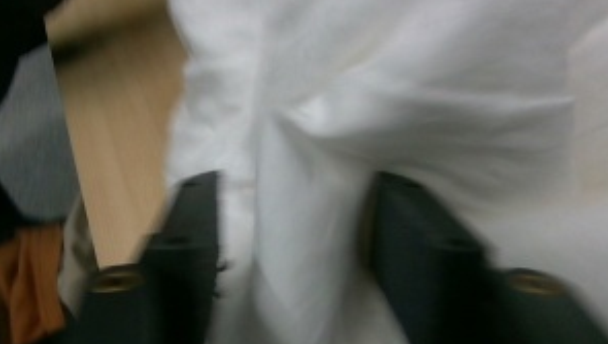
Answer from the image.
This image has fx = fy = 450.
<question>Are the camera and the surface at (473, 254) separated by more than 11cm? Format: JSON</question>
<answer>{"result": false}</answer>
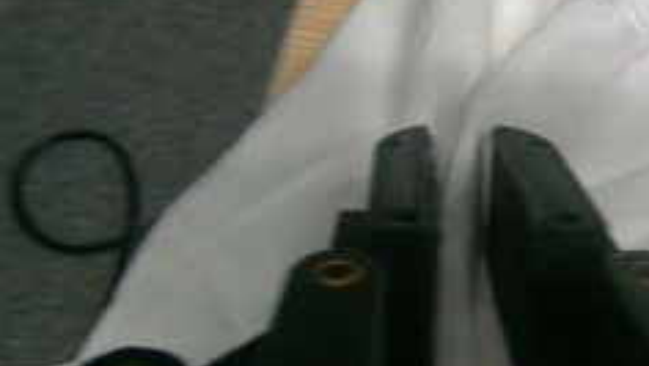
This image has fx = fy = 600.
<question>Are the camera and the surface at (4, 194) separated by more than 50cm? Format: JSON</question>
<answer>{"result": true}</answer>
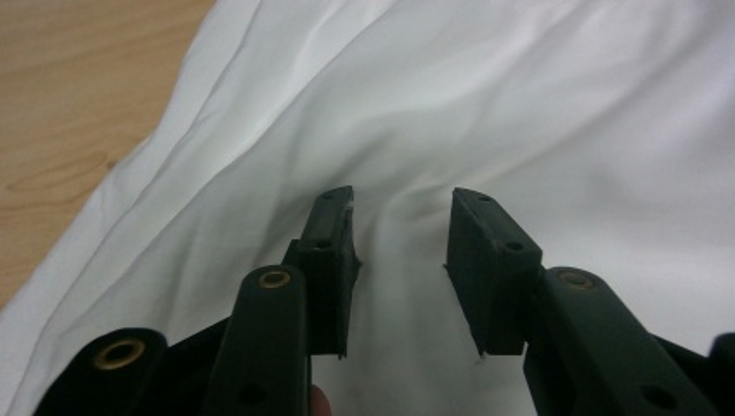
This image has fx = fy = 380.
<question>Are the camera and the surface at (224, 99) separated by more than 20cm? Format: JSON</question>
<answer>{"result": false}</answer>
